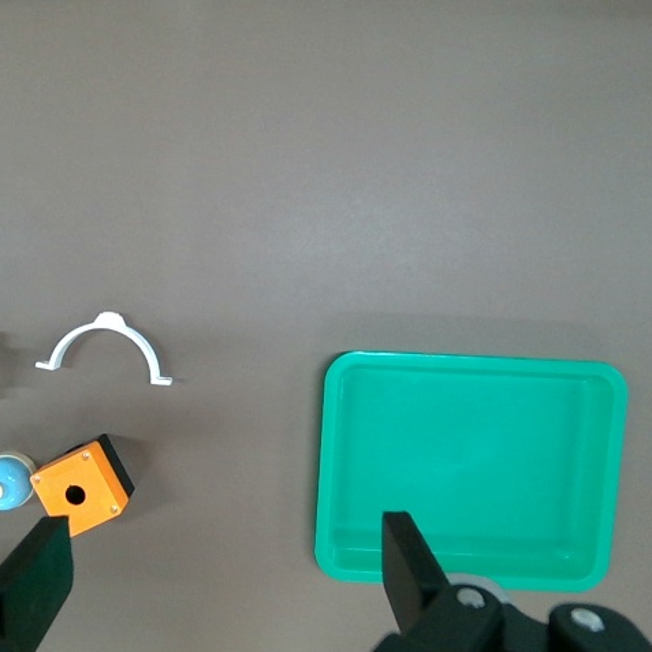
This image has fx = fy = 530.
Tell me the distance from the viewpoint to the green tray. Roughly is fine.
The green tray appears at a camera distance of 602 mm.
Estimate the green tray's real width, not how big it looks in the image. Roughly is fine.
The green tray is roughly 325 mm across.
